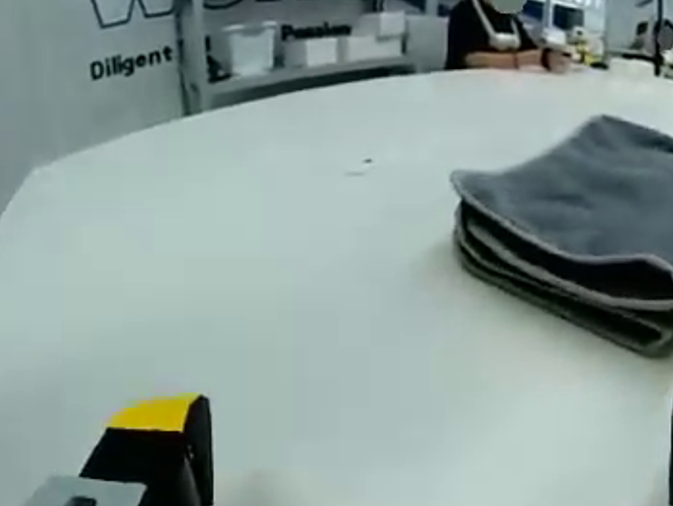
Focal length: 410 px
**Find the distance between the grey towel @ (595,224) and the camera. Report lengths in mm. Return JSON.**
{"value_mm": 218}

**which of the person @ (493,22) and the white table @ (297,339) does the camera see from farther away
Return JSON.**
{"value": "person"}

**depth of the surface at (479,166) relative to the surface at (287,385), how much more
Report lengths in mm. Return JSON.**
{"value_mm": 217}

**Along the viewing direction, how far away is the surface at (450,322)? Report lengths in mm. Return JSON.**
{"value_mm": 205}

